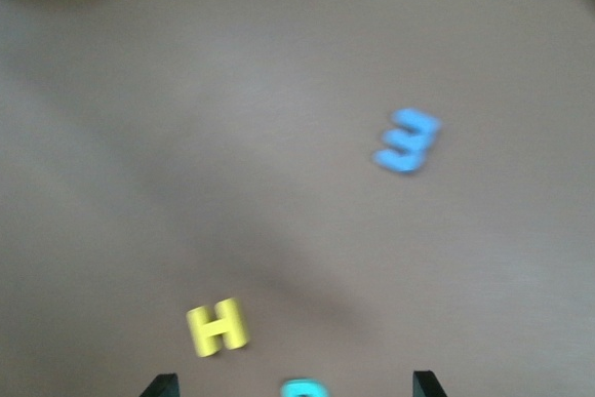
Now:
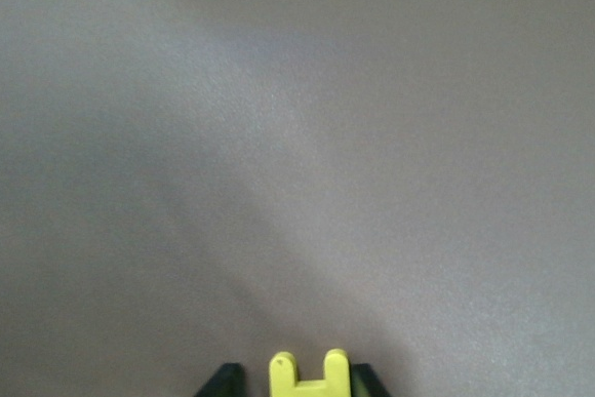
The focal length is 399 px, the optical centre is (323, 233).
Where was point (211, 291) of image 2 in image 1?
[153, 281]
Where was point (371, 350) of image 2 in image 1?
[247, 295]
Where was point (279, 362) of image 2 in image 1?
[192, 312]
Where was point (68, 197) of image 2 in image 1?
[65, 246]
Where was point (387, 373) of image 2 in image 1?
[258, 307]
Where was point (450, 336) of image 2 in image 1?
[290, 277]
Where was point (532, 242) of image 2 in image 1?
[327, 210]
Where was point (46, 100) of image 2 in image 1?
[42, 193]
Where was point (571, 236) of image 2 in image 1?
[350, 201]
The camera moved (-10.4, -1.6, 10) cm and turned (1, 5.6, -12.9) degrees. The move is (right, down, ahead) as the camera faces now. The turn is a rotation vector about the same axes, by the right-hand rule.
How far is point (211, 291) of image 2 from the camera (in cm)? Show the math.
Same point in image 1: (153, 281)
Lens distortion: small
Without the rotation = (153, 281) rotated by (-1, -5.6, 12.9) degrees = (97, 245)
Parallax in x = 97 - 211 = -114 px
Pixels from centre = 97 - 323 = -226 px
Depth = (focal length × move right - pixels from centre × move ahead) / parallax = (399 × (-10.4) - (-226) × 10) / (-114) = (-4149.6 - (-2260)) / (-114) = -1889.6 / (-114) = 16.6 cm
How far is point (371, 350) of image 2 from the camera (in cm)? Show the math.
Same point in image 1: (247, 295)
Lens distortion: small
Without the rotation = (247, 295) rotated by (-1, -5.6, 12.9) degrees = (193, 280)
Parallax in x = 193 - 371 = -178 px
Pixels from centre = 193 - 323 = -130 px
Depth = (focal length × move right - pixels from centre × move ahead) / parallax = (399 × (-10.4) - (-130) × 10) / (-178) = (-4149.6 - (-1300)) / (-178) = -2849.6 / (-178) = 16.0 cm
